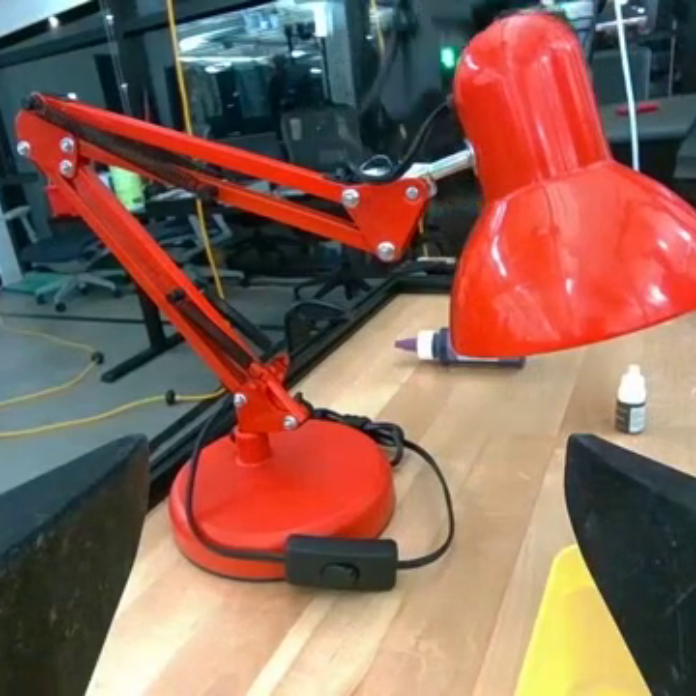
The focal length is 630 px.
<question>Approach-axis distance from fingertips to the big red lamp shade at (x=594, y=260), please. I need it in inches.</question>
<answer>~6 in.</answer>
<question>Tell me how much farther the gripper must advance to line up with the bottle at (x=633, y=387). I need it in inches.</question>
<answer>~12 in.</answer>
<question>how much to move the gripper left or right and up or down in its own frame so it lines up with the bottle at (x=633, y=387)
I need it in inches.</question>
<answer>Right 9 in, down 4 in.</answer>
